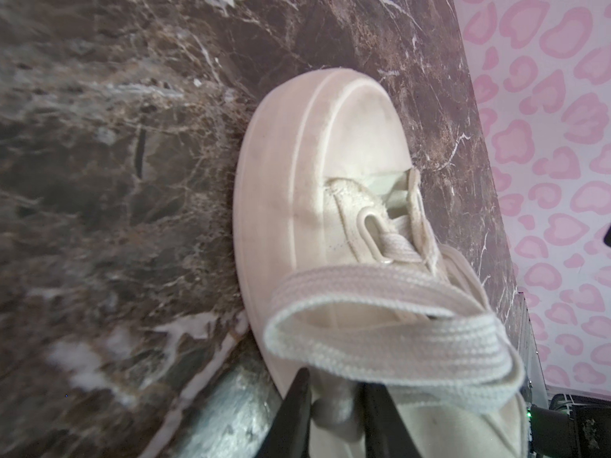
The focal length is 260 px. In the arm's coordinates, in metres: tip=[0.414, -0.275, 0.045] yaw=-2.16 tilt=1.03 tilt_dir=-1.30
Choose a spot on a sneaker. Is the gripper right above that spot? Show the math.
Sneaker: pixel (330, 240)
Where the gripper would land: (281, 369)
Error right in the image ~ -0.008 m (as if seen from straight overhead; perspective puts the point's pixel right of the landing spot)
Error up in the image ~ 0.046 m
Image right, in the arm's axes = (cos(yaw), sin(yaw)) = (cos(-2.16), sin(-2.16)) = (-0.556, -0.831)
Image up, in the arm's axes = (-sin(yaw), cos(yaw)) = (0.831, -0.556)
Move = error right * image right + error up * image up = -0.008 * (-0.556, -0.831) + 0.046 * (0.831, -0.556) = (0.043, -0.019) m
Goal = tip + move = (0.414, -0.275) + (0.043, -0.019) = (0.457, -0.294) m
Length of the move = sqrt(0.043**2 + (-0.019)**2) = 0.047 m
Lined up (within 0.02 m)? 0.047 >= 0.02, so no
